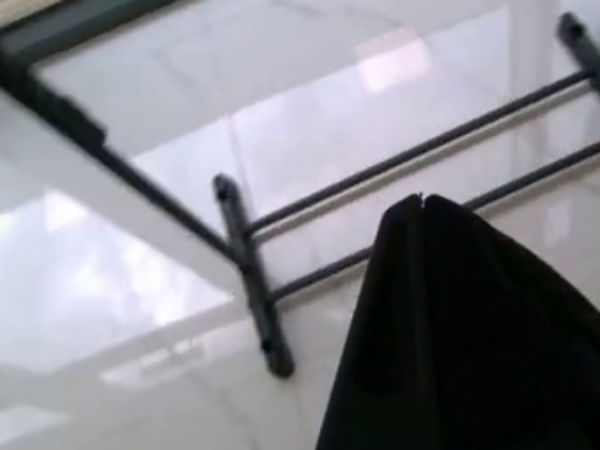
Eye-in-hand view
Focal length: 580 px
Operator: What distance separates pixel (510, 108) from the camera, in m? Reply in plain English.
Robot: Pixel (510, 108) lies at roughly 1.005 m from the camera.
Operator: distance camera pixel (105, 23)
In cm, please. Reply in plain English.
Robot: In this image, the depth of pixel (105, 23) is roughly 137.7 cm.
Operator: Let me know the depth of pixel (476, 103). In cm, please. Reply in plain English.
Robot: The camera is separated from pixel (476, 103) by 104.9 cm.
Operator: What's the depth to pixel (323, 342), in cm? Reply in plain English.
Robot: From where the picture was taken, pixel (323, 342) is about 97.4 cm away.
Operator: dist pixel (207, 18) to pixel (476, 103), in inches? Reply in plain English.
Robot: Straight-line distance, pixel (207, 18) to pixel (476, 103): 25.9 in.
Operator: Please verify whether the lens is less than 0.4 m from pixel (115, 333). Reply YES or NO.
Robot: NO.
